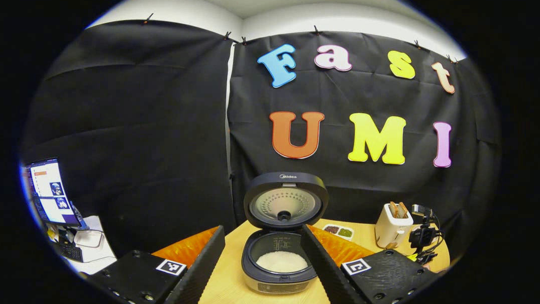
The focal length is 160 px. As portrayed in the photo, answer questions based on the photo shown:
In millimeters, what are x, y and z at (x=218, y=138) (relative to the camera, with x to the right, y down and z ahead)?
(-321, -95, 967)

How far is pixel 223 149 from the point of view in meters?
1.001

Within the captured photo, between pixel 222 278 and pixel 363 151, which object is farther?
pixel 363 151

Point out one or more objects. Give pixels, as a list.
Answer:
- monitor (50, 193)
- rice cooker (279, 271)

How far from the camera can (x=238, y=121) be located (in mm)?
996

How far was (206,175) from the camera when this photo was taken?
915 mm

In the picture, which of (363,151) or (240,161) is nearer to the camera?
(363,151)

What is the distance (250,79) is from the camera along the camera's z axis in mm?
966

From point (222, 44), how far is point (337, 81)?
0.835 metres

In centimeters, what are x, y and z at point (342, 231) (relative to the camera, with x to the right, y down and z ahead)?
(33.2, 40.3, 59.0)

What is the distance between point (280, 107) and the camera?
92.9 centimetres

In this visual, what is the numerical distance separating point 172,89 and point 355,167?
1095 millimetres

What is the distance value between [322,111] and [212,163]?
2.419 feet

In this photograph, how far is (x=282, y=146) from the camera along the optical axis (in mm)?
930

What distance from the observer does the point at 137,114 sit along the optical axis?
21.91 inches

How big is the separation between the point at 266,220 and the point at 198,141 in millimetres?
658

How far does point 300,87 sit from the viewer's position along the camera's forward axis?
883 mm

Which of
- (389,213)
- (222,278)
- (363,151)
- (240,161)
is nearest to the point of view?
(222,278)
